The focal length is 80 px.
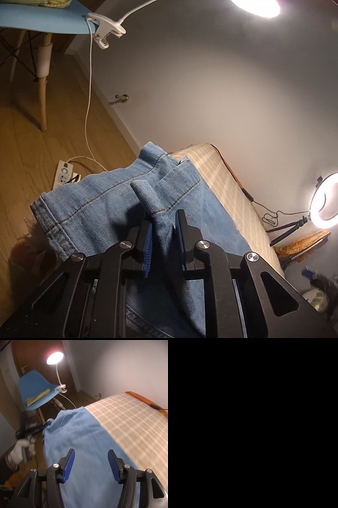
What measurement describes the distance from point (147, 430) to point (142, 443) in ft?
0.20

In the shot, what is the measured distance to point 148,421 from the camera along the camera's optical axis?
23.6 centimetres

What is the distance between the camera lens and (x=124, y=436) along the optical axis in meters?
0.23

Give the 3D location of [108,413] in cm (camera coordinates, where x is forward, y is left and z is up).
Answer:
(32.7, -10.2, 4.4)

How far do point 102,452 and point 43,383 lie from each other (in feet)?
3.05

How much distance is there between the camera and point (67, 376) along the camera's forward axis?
1.33 meters

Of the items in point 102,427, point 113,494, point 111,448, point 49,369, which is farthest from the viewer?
point 49,369

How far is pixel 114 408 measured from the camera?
341 mm

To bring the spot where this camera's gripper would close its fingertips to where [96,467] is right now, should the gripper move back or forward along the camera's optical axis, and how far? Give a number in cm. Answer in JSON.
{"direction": "forward", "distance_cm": 6.1}

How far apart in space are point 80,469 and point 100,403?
0.32 m

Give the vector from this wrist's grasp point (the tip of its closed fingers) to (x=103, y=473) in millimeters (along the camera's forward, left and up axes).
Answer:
(44, -39, -80)

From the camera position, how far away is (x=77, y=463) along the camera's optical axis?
0.21 m

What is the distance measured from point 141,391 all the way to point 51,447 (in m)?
0.55

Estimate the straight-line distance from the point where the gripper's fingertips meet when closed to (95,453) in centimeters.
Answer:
10.3

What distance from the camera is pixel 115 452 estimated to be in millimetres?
203

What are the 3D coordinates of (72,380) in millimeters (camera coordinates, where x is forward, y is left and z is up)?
(1423, 233, 864)

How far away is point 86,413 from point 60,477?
1.034ft

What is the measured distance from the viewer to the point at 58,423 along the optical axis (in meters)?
0.33

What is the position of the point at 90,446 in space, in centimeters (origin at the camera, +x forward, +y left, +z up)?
(23.9, -1.8, -7.0)

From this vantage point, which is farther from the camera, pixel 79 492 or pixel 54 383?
pixel 54 383

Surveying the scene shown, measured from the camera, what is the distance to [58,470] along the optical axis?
0.07 metres

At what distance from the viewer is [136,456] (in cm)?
17.3

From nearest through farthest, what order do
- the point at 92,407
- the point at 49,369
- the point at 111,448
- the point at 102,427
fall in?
the point at 111,448 < the point at 102,427 < the point at 92,407 < the point at 49,369

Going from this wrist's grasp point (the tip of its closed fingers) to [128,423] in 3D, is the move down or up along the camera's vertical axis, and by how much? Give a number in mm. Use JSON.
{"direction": "up", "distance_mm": 47}

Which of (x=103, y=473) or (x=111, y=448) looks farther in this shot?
(x=111, y=448)

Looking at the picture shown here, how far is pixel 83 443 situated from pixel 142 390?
44.4 centimetres

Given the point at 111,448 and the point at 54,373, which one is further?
the point at 54,373
